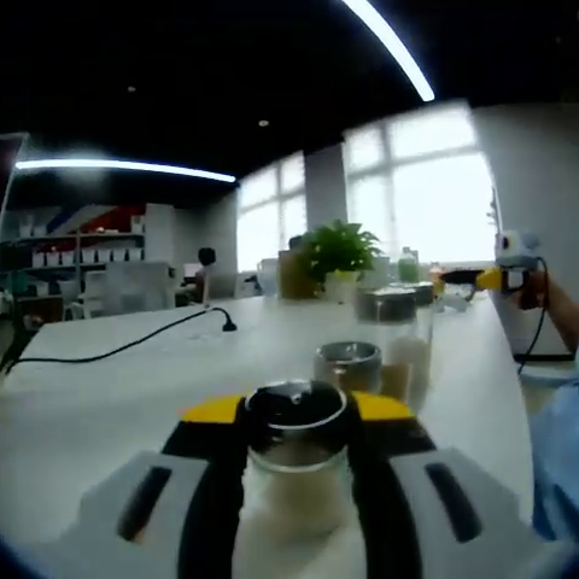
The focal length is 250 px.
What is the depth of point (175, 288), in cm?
281.8
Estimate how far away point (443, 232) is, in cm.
219.6
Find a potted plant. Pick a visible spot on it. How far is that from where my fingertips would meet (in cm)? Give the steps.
Where the fingertips would meet: at (294, 383), depth ≈ 12.4 cm
Potted plant: at (335, 252), depth ≈ 109.5 cm
Forward = object depth - fingertip depth = 109.5 - 12.4 = 97.1 cm
Right of the fingertips ≈ 16.3 cm
Down from the fingertips ≈ -19.8 cm
Total distance = sqrt(forward^2 + right^2 + down^2) = sqrt(97.1^2 + 16.3^2 + (-19.8)^2) = 100.4 cm
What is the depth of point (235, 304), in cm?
114.9
